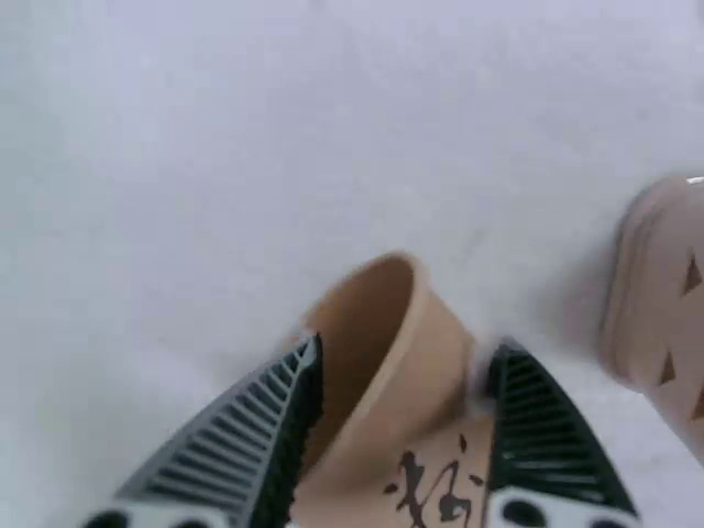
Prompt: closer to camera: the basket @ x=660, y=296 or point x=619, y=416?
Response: I'd say the basket @ x=660, y=296.

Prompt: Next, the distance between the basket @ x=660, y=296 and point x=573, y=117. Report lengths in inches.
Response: Around 2.2 in.

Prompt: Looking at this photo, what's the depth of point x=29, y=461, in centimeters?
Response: Roughly 19.2 cm.

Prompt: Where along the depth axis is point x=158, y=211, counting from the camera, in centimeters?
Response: It's 15.7 cm away.

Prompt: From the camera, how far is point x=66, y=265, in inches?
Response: 6.5 in.

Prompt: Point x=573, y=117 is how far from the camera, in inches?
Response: Somewhere near 5.6 in.

